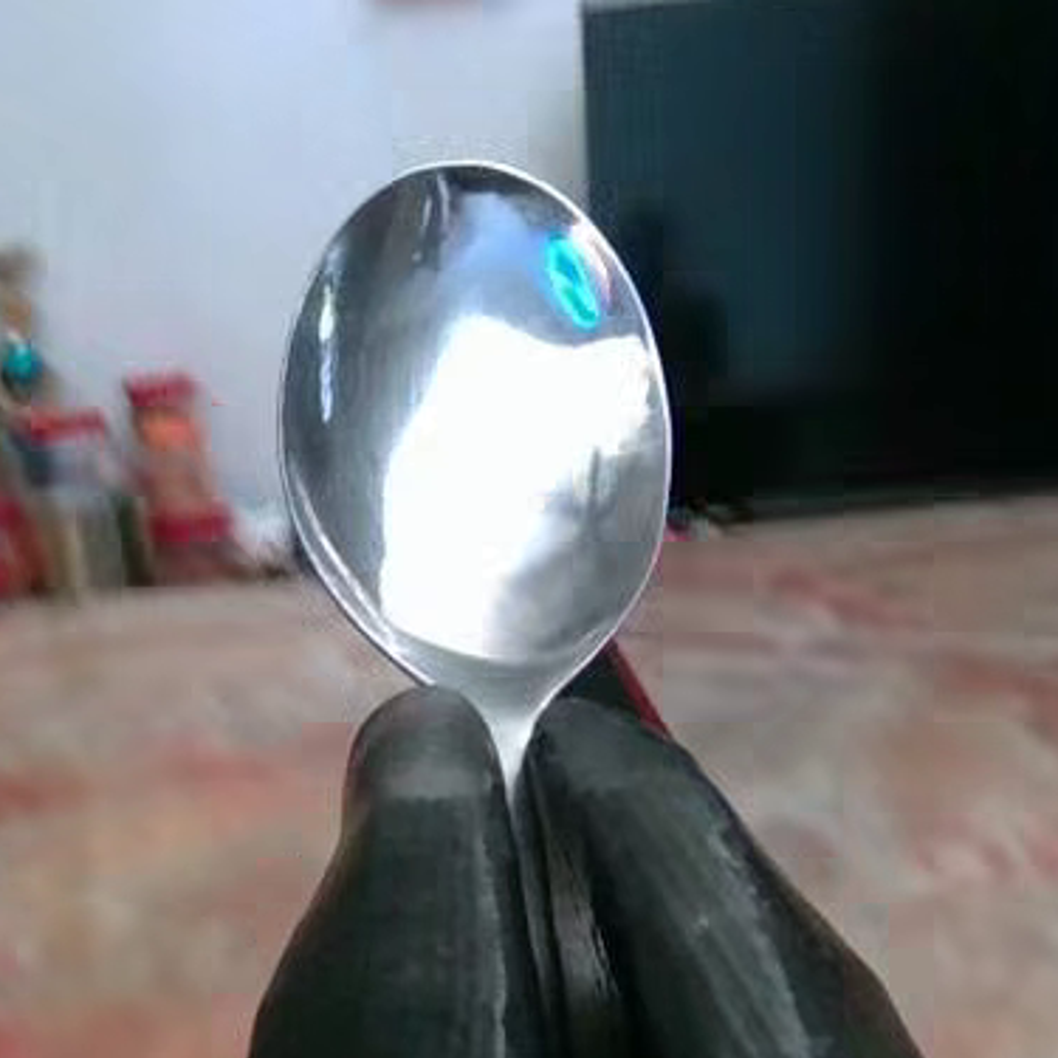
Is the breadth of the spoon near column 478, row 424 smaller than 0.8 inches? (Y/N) N
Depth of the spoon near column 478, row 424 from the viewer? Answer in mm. Close to 117 millimetres.
